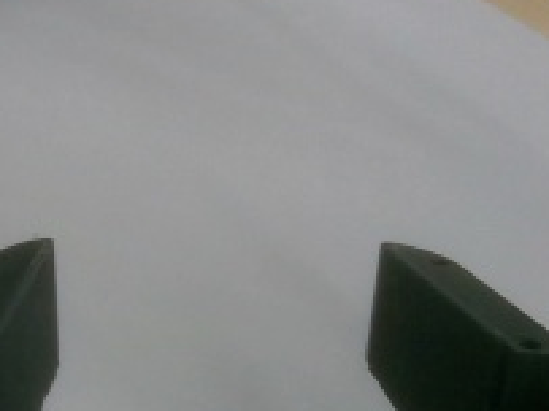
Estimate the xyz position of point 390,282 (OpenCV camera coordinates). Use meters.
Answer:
(0.018, 0.013, 0.101)

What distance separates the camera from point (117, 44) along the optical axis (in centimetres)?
34.9

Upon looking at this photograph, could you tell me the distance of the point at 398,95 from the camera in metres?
0.369

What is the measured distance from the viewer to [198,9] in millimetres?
386

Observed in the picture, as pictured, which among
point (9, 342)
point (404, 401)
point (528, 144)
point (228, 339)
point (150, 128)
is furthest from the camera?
point (528, 144)

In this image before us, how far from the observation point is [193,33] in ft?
1.211

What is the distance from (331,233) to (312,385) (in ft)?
0.260

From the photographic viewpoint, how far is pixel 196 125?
32.0 cm

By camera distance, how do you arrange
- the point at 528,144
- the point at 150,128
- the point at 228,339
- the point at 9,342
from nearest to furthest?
1. the point at 9,342
2. the point at 228,339
3. the point at 150,128
4. the point at 528,144

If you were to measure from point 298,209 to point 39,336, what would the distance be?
22.1 centimetres

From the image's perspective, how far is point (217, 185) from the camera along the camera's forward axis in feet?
0.973

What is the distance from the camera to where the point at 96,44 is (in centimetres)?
34.6

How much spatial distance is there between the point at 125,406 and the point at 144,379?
1.3 cm

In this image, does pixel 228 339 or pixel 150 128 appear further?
pixel 150 128

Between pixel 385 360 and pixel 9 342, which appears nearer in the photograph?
pixel 9 342

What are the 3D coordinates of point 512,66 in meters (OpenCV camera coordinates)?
(0.145, -0.086, 0.408)

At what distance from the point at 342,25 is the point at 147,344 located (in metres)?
0.259

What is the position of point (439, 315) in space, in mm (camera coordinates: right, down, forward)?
(23, 16, 88)

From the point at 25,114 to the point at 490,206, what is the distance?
247 millimetres

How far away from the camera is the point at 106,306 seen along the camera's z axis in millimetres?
240

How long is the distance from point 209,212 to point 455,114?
16.6 cm

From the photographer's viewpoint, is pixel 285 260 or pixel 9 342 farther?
pixel 285 260

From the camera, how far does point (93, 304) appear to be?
0.787 feet
